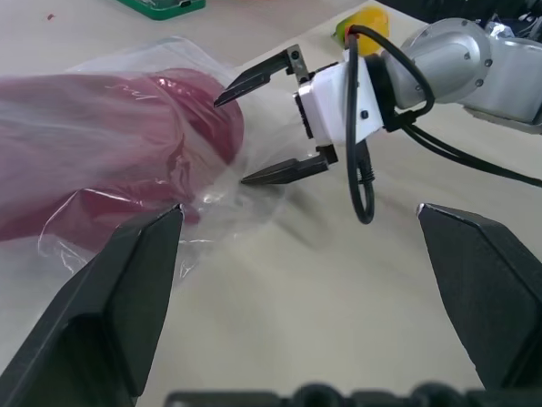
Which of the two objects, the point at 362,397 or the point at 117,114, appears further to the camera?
the point at 117,114

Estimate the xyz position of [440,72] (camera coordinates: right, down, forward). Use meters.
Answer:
(0.113, -0.088, 0.237)

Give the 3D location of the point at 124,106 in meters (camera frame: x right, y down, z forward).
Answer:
(-0.096, -0.063, 0.233)

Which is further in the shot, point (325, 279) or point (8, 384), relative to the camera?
point (325, 279)

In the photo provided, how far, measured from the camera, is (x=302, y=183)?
1.001ft

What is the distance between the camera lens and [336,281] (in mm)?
252

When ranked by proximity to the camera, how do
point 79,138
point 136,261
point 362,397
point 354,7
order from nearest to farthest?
point 362,397 → point 136,261 → point 79,138 → point 354,7

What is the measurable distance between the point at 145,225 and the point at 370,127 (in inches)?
7.76

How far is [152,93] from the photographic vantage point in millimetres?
252

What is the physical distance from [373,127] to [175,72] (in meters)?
0.156

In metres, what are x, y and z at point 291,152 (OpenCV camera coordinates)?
(0.018, -0.045, 0.320)

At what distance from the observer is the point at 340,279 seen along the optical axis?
254 mm

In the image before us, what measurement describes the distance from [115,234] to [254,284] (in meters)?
0.169

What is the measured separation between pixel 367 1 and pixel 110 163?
0.594 m

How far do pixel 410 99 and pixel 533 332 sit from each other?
21.3 centimetres

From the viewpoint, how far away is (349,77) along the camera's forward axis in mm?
220

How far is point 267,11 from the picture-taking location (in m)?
0.495

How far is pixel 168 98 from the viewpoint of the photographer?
25.5cm

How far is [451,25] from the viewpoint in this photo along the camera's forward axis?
237 millimetres

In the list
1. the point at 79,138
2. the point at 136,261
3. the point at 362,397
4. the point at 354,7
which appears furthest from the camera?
the point at 354,7

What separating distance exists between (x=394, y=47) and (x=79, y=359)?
241mm

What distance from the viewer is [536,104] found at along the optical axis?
244 mm
